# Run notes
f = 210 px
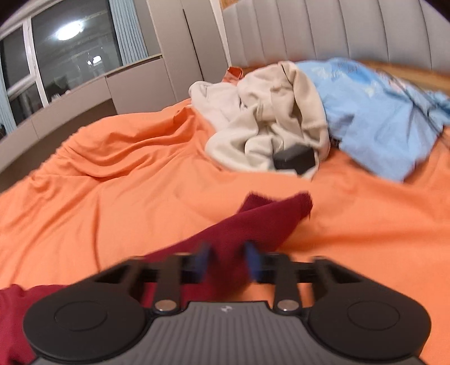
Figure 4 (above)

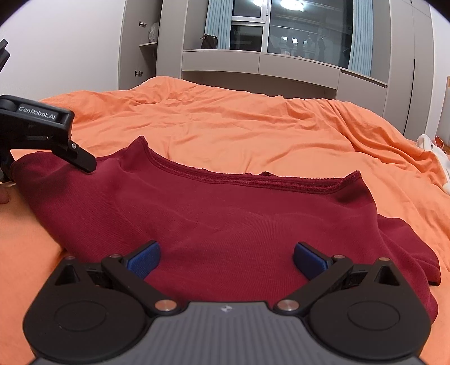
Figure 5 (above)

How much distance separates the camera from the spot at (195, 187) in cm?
approx. 29.5 centimeters

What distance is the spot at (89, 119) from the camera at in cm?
approx. 63.8 centimeters

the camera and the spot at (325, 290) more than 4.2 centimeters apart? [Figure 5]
yep

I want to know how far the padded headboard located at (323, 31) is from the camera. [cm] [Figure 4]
approx. 54.9 centimeters

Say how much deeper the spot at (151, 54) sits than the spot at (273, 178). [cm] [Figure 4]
approx. 127.6 centimeters

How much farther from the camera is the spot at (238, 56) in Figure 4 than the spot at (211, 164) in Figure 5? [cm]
64.2 centimeters

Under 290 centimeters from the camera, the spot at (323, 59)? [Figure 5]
yep

